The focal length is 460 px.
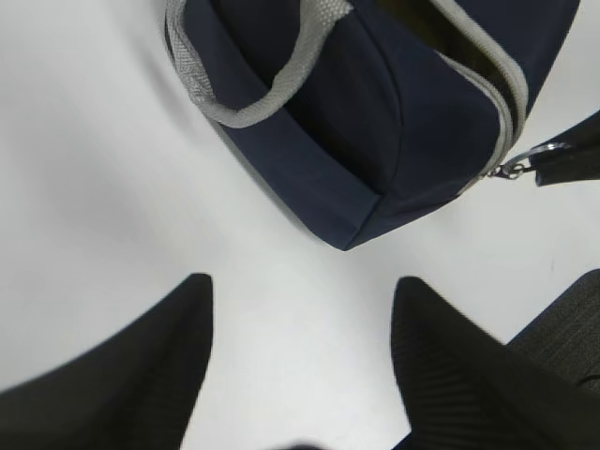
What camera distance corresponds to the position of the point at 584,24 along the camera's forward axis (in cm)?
45.9

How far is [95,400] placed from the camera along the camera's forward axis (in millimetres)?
67

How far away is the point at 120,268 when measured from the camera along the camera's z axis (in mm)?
362

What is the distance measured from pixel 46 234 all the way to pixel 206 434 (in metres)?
0.198

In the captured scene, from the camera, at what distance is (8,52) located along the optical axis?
15.30 inches

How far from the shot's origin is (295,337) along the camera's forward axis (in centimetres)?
38.3

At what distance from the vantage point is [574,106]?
433mm

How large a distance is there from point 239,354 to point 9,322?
0.563ft

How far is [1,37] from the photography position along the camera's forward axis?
0.390m

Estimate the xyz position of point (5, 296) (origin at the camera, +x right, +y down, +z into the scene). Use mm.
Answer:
(-220, 65, 347)

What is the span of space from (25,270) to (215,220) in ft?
0.478

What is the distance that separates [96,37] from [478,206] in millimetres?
370

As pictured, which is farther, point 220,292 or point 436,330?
point 220,292

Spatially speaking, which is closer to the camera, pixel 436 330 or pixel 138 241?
pixel 436 330

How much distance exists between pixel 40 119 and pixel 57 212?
0.081 metres

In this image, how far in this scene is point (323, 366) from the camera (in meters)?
0.382

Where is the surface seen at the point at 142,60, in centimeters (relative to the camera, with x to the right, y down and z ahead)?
(-13.6, -13.0, 40.3)

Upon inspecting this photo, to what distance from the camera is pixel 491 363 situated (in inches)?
3.13

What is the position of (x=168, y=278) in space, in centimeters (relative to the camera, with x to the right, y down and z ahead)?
(-10.4, 5.5, 36.5)

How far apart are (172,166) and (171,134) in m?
0.028

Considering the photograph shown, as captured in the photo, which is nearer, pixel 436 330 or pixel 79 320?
pixel 436 330
